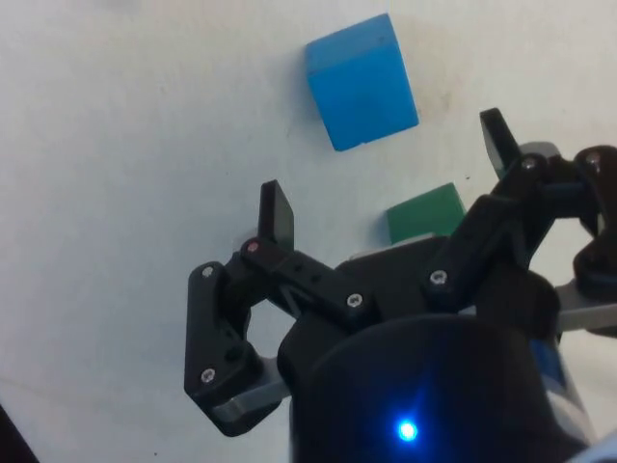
- What distance separates the surface at (130, 405) from the camera?
- approximately 55.2 centimeters
- Determine whether the surface at (243, 123) is positioned at a distance of less than 20 centimeters from the camera.
- no
- What's the depth of the surface at (186, 419) in this frame?
- approximately 56.3 centimeters
- How far away from the viewer does the surface at (587, 144) sit?
- approximately 38.5 centimeters
- Tell me how far into the scene the surface at (42, 431) sits, measured from the camera.
- approximately 57.7 centimeters
- how far away is the surface at (297, 44) from the camera in this shot
- approximately 34.8 centimeters
- Guess how far the surface at (556, 137) is from the lens.
- approximately 38.2 centimeters
